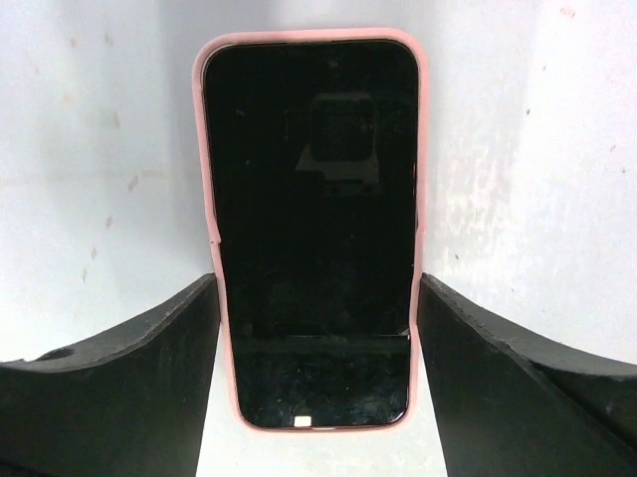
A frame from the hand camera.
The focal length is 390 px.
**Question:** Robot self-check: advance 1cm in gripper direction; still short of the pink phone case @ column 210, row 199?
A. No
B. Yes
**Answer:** B

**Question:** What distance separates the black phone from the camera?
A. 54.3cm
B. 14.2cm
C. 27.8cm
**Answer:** B

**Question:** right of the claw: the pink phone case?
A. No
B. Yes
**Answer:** A

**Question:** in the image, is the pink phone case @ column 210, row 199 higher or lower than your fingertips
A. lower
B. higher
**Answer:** B

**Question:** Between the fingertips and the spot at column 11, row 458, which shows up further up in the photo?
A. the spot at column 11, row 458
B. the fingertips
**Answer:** B

